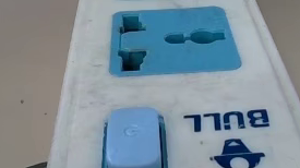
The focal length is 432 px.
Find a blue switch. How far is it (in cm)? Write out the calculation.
Location: (134, 144)
Edges: (104, 145), (163, 145)
Apparent span = 163 - 104 = 59 px
True span: about 1.2 cm
Distance = focal length * true span / apparent span = 432 * 1.2 / 59 = 8.8 cm
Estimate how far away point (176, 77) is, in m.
0.103
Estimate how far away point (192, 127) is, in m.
0.090
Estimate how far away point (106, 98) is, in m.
0.098
